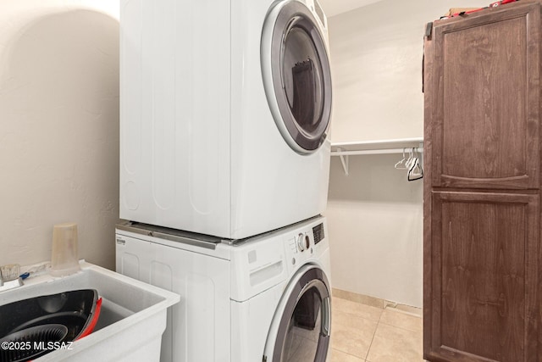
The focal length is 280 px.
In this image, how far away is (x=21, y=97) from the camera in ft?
3.38

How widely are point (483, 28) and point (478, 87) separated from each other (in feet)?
1.03

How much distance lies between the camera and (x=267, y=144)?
92 centimetres

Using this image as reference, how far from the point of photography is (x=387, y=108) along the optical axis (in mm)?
2467

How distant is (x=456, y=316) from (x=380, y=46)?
2.14 meters

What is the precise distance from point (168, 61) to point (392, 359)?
209 cm

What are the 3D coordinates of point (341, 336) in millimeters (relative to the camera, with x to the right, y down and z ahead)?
(514, 1127, 2064)

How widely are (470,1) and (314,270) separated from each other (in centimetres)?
236

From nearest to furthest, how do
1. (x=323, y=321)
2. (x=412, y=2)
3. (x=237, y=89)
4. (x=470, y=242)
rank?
(x=237, y=89) → (x=323, y=321) → (x=470, y=242) → (x=412, y=2)

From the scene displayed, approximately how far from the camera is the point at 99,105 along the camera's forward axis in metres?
1.28

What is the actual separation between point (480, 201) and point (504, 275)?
0.40m

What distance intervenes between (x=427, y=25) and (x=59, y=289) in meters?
2.23

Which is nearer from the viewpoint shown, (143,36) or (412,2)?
(143,36)

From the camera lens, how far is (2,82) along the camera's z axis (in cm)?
98

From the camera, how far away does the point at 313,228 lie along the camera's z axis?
1236 millimetres

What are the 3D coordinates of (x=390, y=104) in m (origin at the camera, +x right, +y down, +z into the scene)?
(1.03, -0.66, 2.45)

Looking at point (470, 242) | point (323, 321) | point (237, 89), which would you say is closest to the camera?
point (237, 89)

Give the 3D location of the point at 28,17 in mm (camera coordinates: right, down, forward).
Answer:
(-887, -598, 1038)

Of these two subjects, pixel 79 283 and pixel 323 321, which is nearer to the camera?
pixel 79 283

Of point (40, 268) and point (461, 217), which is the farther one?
point (461, 217)

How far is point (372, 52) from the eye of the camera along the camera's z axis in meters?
2.53

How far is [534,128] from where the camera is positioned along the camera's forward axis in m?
1.41

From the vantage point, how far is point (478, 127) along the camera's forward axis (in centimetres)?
153
